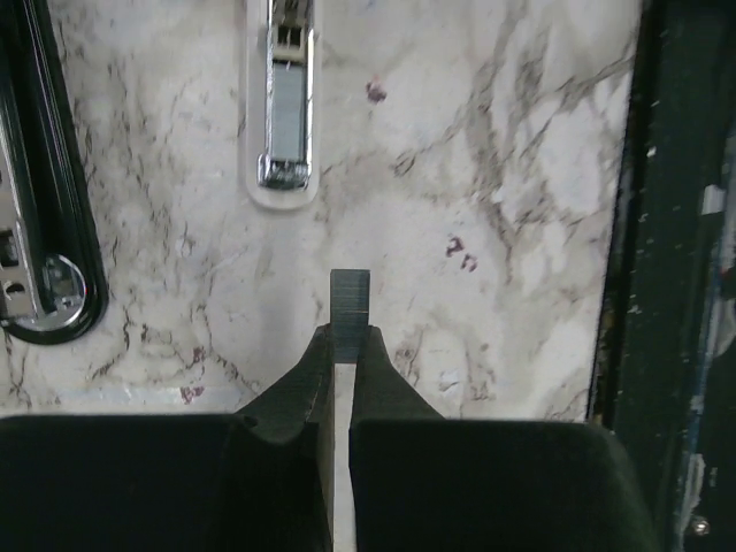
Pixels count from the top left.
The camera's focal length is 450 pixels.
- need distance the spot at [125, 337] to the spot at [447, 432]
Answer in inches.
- Around 7.1 in.
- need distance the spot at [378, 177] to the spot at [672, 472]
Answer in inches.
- Around 10.2 in.
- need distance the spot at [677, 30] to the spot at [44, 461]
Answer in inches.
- Around 12.6 in.
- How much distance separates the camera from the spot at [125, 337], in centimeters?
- Around 18.1 cm.
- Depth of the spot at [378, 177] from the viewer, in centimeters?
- Around 20.4 cm.
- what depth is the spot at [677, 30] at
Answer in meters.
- Around 0.242 m.
